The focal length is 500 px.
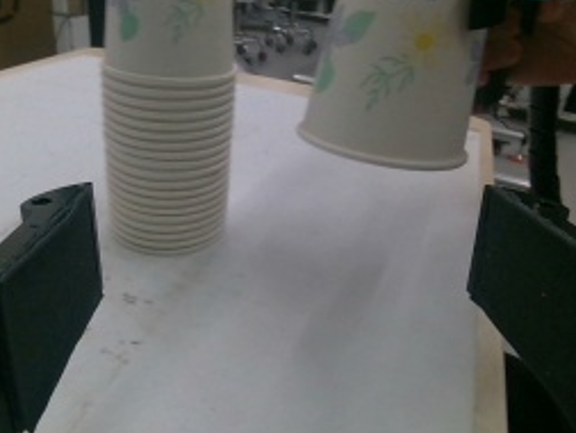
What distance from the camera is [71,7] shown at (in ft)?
6.85

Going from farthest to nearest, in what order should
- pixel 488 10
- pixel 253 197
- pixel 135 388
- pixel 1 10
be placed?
1. pixel 1 10
2. pixel 253 197
3. pixel 135 388
4. pixel 488 10

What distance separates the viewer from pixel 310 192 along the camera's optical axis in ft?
1.20

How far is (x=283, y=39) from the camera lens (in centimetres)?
379.3

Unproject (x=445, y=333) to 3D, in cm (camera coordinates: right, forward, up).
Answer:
(7.6, 25.2, -5.8)

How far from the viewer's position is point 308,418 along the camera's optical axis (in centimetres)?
19.8

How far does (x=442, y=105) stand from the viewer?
0.18m

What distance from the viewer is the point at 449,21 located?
0.570 feet

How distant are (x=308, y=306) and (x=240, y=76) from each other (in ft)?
1.41

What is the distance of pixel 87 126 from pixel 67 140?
0.113 feet

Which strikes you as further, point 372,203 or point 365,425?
point 372,203

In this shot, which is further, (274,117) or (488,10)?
(274,117)

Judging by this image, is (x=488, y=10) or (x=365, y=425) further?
(x=365, y=425)

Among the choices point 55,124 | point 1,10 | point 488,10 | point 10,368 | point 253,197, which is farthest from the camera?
point 1,10

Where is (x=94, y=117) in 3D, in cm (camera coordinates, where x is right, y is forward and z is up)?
(-18.0, 44.3, 9.2)

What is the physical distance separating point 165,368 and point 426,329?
5.08 inches

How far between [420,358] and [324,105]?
0.12 m

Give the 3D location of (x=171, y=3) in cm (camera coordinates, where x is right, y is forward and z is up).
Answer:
(-5.2, 21.6, 9.6)

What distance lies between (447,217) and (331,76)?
0.643ft

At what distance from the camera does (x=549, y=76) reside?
0.922 ft

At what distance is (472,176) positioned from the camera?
42.4 centimetres

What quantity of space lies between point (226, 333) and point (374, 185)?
0.20m

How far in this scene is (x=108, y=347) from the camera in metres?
0.21
